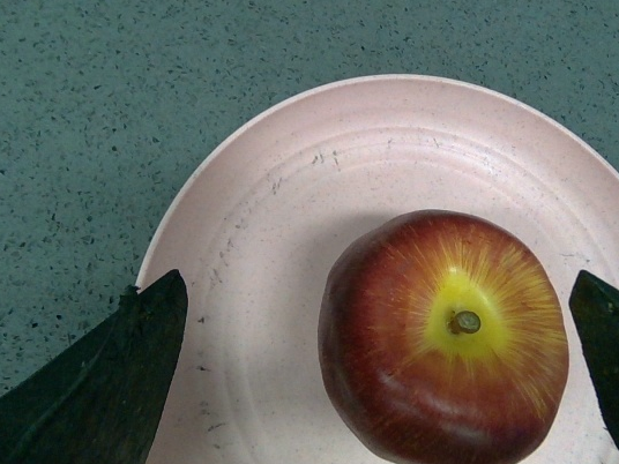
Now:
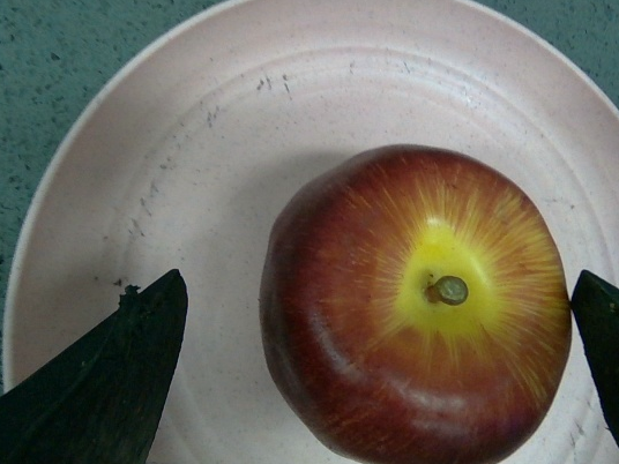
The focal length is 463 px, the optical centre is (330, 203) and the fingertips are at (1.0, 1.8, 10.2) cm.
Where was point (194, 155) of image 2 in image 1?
[262, 217]
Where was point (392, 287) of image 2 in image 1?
[422, 319]
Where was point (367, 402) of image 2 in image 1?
[403, 405]
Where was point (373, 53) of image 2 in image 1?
[407, 132]
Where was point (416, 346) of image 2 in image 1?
[441, 364]
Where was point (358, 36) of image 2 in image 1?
[395, 118]
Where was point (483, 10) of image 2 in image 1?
[498, 96]
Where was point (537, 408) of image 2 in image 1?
[539, 416]
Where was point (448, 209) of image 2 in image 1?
[465, 260]
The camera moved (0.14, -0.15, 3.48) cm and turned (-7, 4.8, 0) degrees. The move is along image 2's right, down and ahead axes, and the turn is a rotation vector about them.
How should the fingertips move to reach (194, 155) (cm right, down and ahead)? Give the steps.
In image 1: (262, 217)
Lens distortion: small
With the camera's turn undone = (262, 217) rotated by (7, -4.8, 0) degrees = (221, 160)
Disparity in x = 221 - 194 = 27 px
Pixels from centre = 221 - 330 = -109 px
Depth = (focal length * move right - pixels from centre * move ahead) / disparity = (463 * 0.14 - (-109) * 3.48) / 27 = (64.82 - (-379.32)) / 27 = 444.14 / 27 = 16.4 cm
Right of the camera = (x - centre x) * depth / focal length = (194 - 330) * 16.4 / 463 = -4.8 cm
Down from the camera = (y - centre y) * depth / focal length = (155 - 203) * 16.4 / 463 = -1.7 cm
From the fingertips = (right, down, depth) - fingertips = (-4.8, -1.7, 16.4) - (1.0, 1.8, 10.2) = (-5.8, -3.5, 6.2) cm
Between the fingers? no
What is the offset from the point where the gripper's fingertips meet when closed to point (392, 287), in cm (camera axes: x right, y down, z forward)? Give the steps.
In image 1: (422, 319)
Lens distortion: small
With the camera's turn undone = (422, 319) rotated by (7, -4.8, 0) degrees = (381, 259)
Disparity in y = 259 - 287 = -28 px
Pixels from centre = 259 - 203 = 56 px
Depth = (focal length * move down - pixels from centre * move ahead) / disparity = (463 * (-0.15) - 56 * 3.48) / (-28) = (-69.45 - 194.88) / (-28) = -264.33 / (-28) = 9.4 cm
Right of the camera = (x - centre x) * depth / focal length = (392 - 330) * 9.4 / 463 = 1.3 cm
Down from the camera = (y - centre y) * depth / focal length = (287 - 203) * 9.4 / 463 = 1.7 cm
From the fingertips = (right, down, depth) - fingertips = (1.3, 1.7, 9.4) - (1.0, 1.8, 10.2) = (0.3, -0.1, -0.8) cm
Between the fingers? yes
